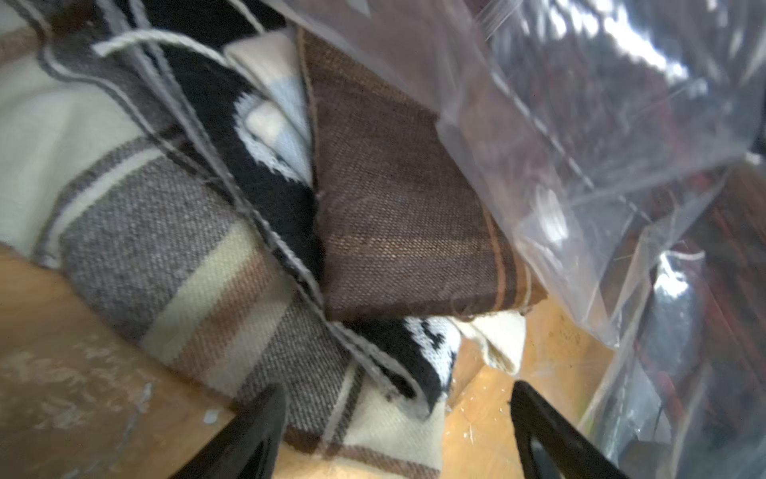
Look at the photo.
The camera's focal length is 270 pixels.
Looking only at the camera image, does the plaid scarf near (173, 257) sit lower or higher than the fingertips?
higher
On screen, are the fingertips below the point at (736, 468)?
no
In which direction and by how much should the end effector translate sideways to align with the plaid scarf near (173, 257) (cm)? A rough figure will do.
9 cm left
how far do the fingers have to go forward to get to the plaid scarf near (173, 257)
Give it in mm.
39 mm
